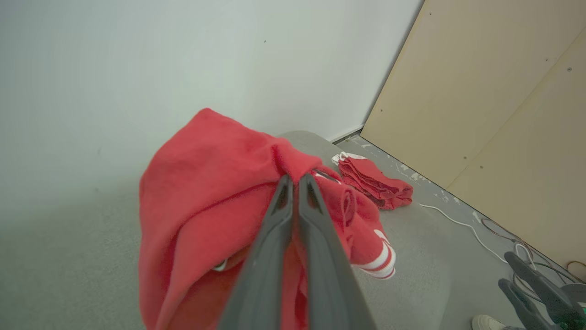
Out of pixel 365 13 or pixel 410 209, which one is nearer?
pixel 410 209

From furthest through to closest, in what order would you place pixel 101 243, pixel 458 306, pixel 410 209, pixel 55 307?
1. pixel 458 306
2. pixel 410 209
3. pixel 101 243
4. pixel 55 307

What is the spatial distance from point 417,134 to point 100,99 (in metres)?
1.187

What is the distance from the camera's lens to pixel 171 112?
0.486 meters

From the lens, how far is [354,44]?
83.3cm

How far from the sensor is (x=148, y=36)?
0.377m

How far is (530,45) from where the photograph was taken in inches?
27.84

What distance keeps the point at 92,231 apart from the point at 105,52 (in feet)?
0.937

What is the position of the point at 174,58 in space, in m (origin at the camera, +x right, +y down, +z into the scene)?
(-0.235, -0.232, 0.430)

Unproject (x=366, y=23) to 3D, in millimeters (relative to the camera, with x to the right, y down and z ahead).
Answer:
(274, -563, 805)

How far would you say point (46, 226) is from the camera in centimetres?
26.6

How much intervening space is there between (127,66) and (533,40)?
119.6 cm

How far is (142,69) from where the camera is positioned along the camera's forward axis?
0.399 meters

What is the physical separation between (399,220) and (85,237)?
1.720ft

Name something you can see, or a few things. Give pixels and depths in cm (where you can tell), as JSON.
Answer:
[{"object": "red cloth", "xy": [206, 197]}, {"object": "shoe", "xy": [487, 323]}, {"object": "tan board", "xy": [503, 115], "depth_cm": 84.1}]

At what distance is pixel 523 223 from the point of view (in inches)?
37.26

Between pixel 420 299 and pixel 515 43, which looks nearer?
pixel 420 299

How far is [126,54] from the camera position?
0.367 meters
